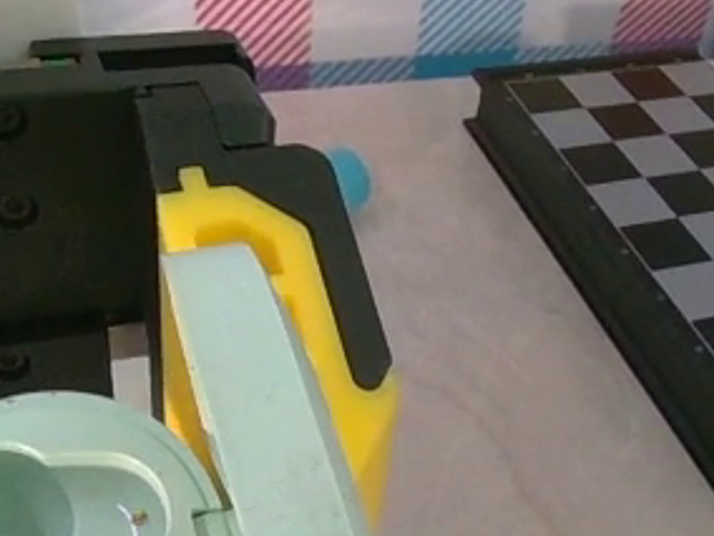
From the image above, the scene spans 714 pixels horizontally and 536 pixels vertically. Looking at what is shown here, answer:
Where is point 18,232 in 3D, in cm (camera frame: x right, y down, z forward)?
(-5.2, -0.5, 15.4)

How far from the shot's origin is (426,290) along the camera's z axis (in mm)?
578

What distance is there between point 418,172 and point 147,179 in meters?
0.532

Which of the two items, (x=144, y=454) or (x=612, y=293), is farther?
(x=612, y=293)

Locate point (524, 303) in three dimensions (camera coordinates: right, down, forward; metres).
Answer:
(0.097, 0.021, 0.576)

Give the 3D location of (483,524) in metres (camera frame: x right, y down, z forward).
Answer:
(0.060, 0.121, 0.457)

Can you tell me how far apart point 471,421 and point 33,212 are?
37.8cm

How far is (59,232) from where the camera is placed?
0.157m

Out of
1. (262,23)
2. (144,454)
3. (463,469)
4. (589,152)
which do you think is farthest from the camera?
(262,23)

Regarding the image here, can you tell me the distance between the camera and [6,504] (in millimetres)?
105

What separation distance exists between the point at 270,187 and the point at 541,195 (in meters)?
0.501

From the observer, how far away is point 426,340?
1.793ft

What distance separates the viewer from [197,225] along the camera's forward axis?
0.129m

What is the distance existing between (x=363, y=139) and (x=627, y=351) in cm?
24.6

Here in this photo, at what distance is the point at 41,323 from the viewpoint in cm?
16.5

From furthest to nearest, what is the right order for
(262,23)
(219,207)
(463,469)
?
1. (262,23)
2. (463,469)
3. (219,207)

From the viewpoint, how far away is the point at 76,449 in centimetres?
10.8

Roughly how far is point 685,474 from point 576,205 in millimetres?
176

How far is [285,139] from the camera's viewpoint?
684 mm

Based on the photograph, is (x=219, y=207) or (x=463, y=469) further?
(x=463, y=469)

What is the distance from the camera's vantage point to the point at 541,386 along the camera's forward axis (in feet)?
1.724

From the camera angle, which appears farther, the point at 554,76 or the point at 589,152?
the point at 554,76

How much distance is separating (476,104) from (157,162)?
0.618 meters
